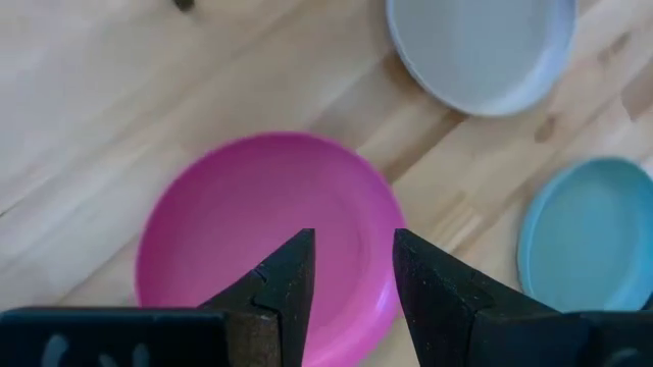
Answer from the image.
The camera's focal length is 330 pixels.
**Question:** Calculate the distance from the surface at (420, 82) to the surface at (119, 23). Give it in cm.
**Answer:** Around 21.8 centimeters.

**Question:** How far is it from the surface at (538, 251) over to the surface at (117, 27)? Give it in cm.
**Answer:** Around 40.6 centimeters.

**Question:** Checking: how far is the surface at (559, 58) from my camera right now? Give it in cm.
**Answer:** Around 30.2 centimeters.

